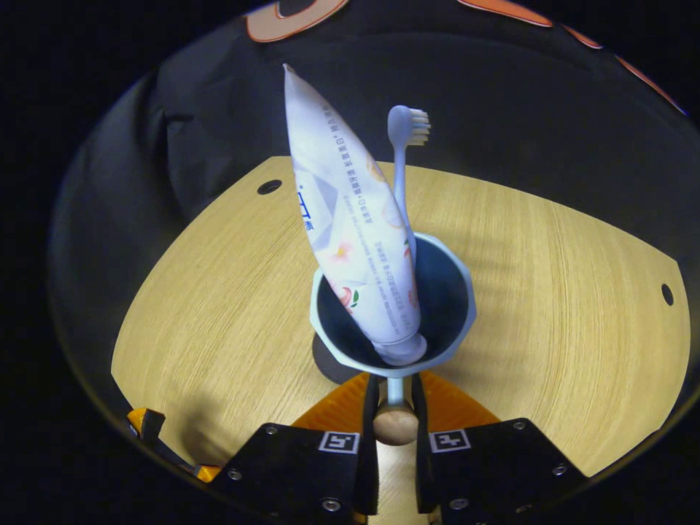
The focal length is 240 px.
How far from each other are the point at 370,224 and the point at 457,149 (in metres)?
0.325

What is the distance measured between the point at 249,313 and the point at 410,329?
0.685ft

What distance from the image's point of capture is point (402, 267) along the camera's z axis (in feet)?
0.309

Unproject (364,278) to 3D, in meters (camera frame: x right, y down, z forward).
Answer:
(0.006, 0.007, 0.093)

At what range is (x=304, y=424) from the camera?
0.075 meters

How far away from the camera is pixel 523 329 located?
0.172 meters

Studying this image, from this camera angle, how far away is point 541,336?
0.162m

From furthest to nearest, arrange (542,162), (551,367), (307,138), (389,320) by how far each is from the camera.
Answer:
1. (542,162)
2. (551,367)
3. (389,320)
4. (307,138)

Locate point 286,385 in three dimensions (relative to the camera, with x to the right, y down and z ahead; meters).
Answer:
(-0.067, 0.132, 0.192)

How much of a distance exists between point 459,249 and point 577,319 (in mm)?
174

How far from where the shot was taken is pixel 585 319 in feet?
0.500

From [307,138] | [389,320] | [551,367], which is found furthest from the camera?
[551,367]

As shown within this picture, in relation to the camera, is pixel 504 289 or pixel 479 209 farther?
pixel 479 209

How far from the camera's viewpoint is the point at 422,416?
7.7 centimetres

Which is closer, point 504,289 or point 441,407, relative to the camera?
point 441,407

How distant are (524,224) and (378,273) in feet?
0.938

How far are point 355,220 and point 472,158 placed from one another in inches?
13.18

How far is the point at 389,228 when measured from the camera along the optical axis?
8.7 cm

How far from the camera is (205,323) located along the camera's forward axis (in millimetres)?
254

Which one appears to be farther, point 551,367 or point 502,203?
point 502,203

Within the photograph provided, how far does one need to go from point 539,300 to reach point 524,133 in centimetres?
26.0

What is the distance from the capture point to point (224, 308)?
261mm

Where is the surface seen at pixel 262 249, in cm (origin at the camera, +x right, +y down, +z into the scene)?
(-12.1, -2.1, 30.8)
